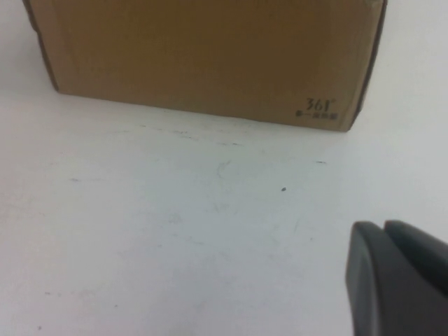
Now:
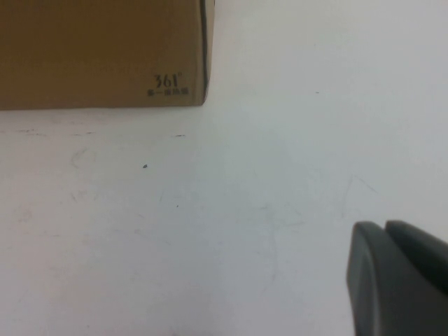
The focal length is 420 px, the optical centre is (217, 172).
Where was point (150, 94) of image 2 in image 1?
[298, 114]
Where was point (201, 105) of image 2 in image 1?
[346, 131]
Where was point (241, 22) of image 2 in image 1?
[399, 40]
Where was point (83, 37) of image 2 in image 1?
[249, 56]
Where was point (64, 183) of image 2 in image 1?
[210, 192]
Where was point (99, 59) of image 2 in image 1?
[258, 77]
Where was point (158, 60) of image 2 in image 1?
[315, 85]
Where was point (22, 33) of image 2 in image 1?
[195, 46]
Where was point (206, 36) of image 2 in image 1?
[370, 68]
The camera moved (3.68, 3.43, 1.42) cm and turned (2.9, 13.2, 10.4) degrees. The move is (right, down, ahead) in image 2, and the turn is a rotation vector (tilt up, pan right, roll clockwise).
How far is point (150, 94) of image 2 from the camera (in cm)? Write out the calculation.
In image 1: (298, 114)
Lens distortion: small
With the camera's turn undone = (298, 114) rotated by (-2.9, -13.2, -10.4) degrees = (191, 132)
Shift in x = 191 - 150 = 41 px
Pixels from centre = 191 - 217 = -26 px
Depth = (focal length × move right - pixels from centre × move ahead) / shift = (420 × 3.68 - (-26) × 1.42) / 41 = (1545.6 - (-36.92)) / 41 = 1582.52 / 41 = 38.6 cm
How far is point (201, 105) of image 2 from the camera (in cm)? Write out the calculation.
In image 1: (346, 131)
Lens distortion: small
With the camera's turn undone = (346, 131) rotated by (-2.9, -13.2, -10.4) degrees = (239, 141)
Shift in x = 239 - 201 = 38 px
Pixels from centre = 239 - 217 = 22 px
Depth = (focal length × move right - pixels from centre × move ahead) / shift = (420 × 3.68 - 22 × 1.42) / 38 = (1545.6 - 31.24) / 38 = 1514.36 / 38 = 39.9 cm
